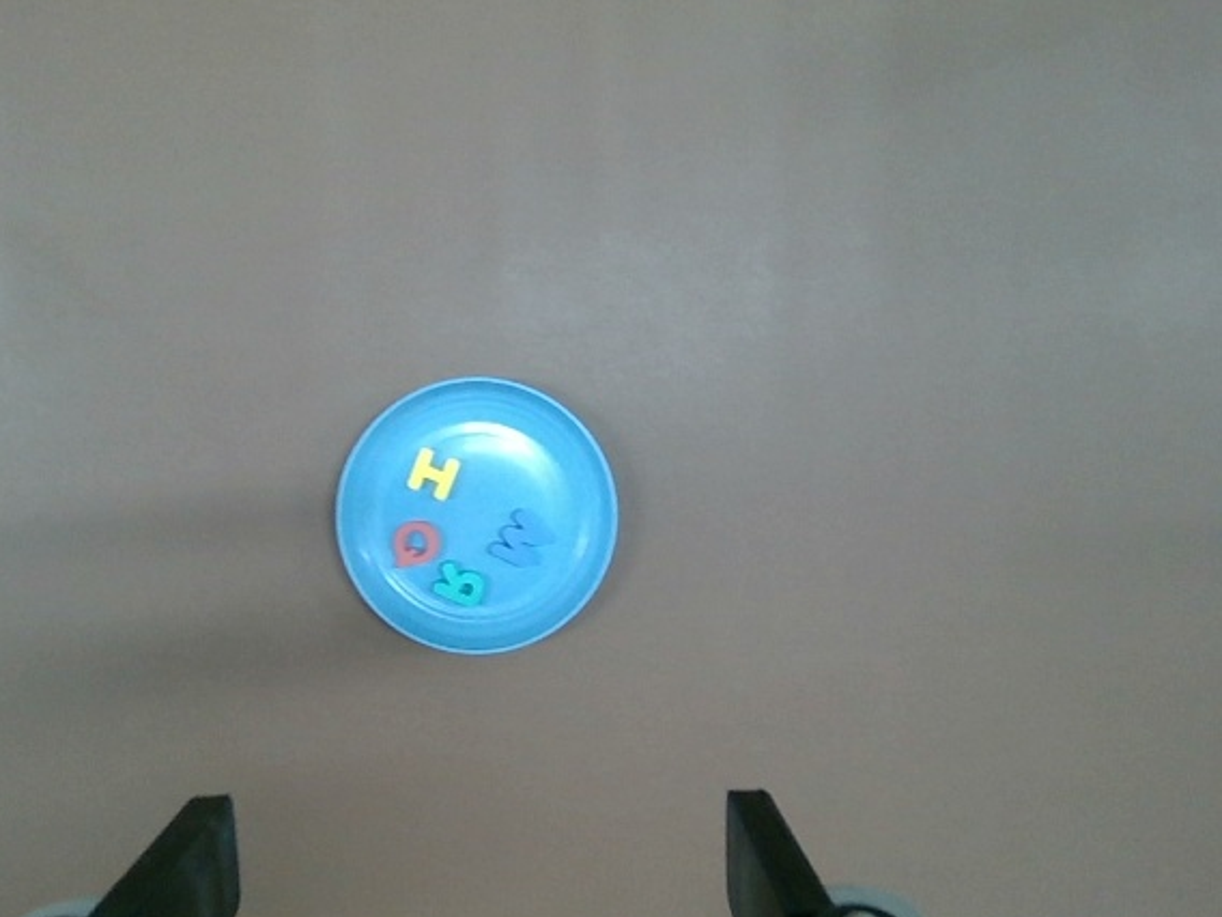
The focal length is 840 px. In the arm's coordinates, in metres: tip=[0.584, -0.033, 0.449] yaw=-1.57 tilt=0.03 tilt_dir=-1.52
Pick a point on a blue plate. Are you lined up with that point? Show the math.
Blue plate: at (478, 509)
Where the gripper would land: (498, 513)
Offset right in the image ≈ -0.014 m
Offset up in the image ≈ 0.003 m
Image right, in the arm's axes = (cos(yaw), sin(yaw)) = (cos(-1.57), sin(-1.57)) = (0.001, -1.000)
Image up, in the arm's axes = (-sin(yaw), cos(yaw)) = (1.000, 0.001)
Move = offset right * image right + offset up * image up = -0.014 * (0.001, -1.000) + 0.003 * (1.000, 0.001) = (0.003, 0.014) m
New position = tip + move = (0.584, -0.033) + (0.003, 0.014) = (0.587, -0.019) m
Length of the move = sqrt(0.003^2 + 0.014^2) = 0.014 m
Lined up (within 0.02 m)? 0.014 < 0.02, so yes
